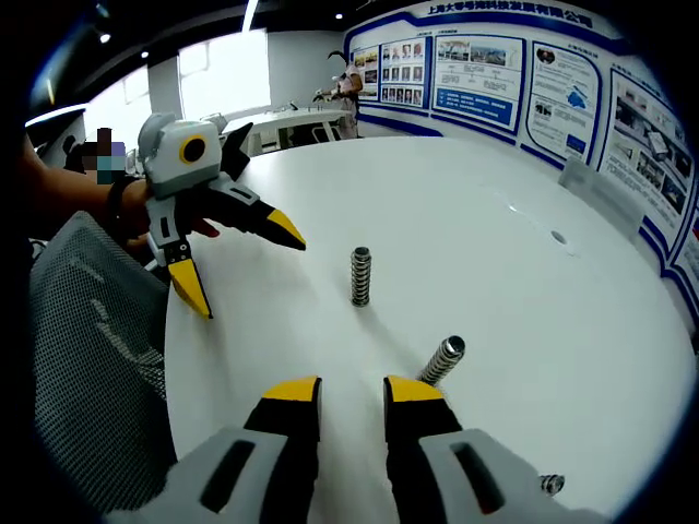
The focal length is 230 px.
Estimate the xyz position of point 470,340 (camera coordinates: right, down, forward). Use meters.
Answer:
(0.100, 0.061, 0.174)

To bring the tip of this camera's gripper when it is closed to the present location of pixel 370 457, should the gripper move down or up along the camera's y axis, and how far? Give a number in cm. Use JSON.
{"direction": "down", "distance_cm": 5.9}

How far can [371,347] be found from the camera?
174 millimetres

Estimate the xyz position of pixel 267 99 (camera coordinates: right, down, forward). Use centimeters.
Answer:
(-157.6, -308.8, 312.7)

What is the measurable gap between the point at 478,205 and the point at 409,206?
141 mm

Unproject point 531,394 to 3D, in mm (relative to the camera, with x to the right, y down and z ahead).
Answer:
(149, 105, 128)

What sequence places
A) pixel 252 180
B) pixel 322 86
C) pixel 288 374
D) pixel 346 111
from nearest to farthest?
pixel 288 374, pixel 252 180, pixel 346 111, pixel 322 86

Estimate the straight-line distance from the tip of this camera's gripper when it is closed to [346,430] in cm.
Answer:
4.6

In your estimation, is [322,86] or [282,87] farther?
[322,86]

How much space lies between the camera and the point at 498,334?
175 mm

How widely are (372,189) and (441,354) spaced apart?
1.078 ft

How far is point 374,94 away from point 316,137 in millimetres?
1952

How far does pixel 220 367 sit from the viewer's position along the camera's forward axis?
15.5 cm

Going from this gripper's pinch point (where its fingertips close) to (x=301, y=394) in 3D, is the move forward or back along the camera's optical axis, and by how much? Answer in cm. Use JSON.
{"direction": "back", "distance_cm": 3.3}

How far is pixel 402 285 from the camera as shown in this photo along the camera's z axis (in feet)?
0.730

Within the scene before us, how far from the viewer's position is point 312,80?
3.177m

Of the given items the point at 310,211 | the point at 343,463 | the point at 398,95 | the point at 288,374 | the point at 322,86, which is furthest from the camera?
the point at 322,86

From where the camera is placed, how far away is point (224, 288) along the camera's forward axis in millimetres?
218

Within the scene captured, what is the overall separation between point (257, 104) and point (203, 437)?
4.637 meters

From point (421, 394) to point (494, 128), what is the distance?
2.506 metres

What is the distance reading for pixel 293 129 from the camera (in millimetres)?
2142

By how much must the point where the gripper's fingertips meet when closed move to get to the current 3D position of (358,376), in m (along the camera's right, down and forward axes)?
(0.000, 0.016, 0.031)

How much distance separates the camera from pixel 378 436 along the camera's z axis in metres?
0.123

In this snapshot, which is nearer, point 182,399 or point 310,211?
point 182,399

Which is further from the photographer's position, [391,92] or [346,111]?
[391,92]

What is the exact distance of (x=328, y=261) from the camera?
0.249 m

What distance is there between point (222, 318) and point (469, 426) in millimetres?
229
